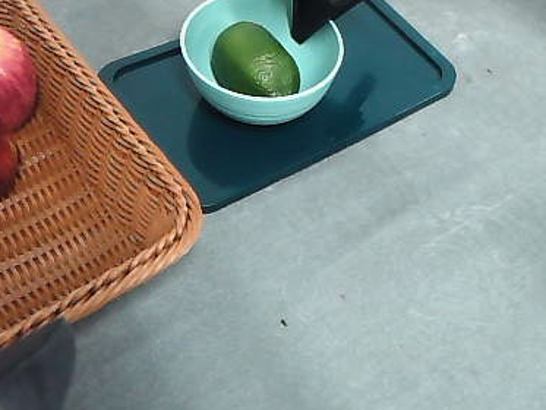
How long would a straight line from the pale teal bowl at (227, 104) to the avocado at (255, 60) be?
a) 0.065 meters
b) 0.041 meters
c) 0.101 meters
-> b) 0.041 meters
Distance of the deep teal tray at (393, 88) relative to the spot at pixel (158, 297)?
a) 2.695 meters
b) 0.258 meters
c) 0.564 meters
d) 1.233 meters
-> b) 0.258 meters
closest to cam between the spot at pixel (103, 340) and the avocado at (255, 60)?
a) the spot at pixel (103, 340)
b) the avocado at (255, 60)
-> a) the spot at pixel (103, 340)
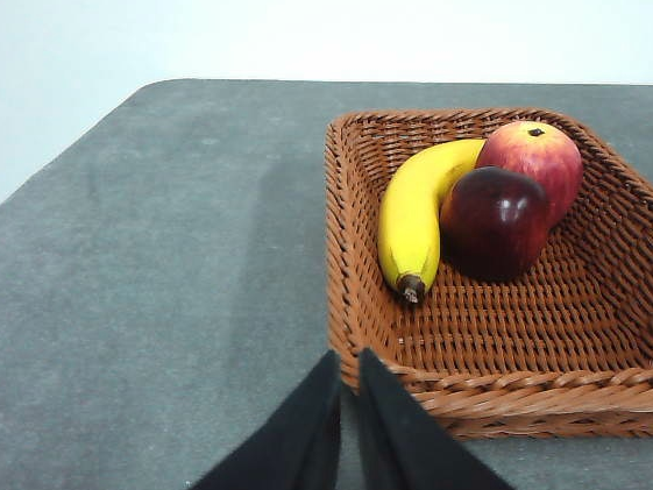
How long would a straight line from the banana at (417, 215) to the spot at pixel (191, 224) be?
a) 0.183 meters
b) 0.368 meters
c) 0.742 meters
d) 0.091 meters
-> a) 0.183 meters
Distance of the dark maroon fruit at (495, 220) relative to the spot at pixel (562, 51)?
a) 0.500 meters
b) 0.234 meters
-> a) 0.500 meters
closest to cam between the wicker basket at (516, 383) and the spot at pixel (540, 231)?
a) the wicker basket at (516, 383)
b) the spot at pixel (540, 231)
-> a) the wicker basket at (516, 383)
